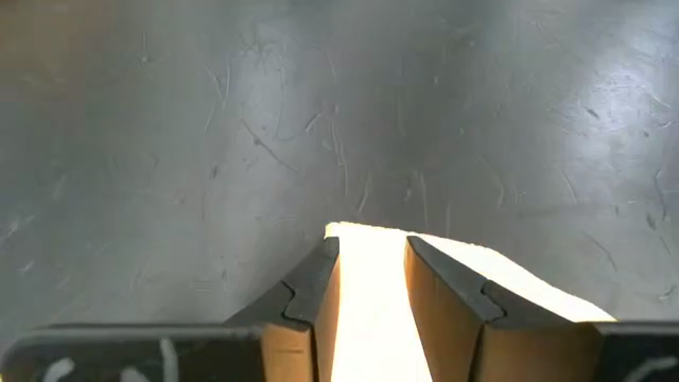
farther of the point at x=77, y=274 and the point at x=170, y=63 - the point at x=170, y=63
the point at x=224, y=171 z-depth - 5.5 in
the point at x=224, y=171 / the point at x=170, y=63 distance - 2.2 in
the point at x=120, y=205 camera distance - 5.1 in
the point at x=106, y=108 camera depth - 5.5 in
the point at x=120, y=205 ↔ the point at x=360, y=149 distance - 3.9 in
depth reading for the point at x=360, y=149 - 6.0 in
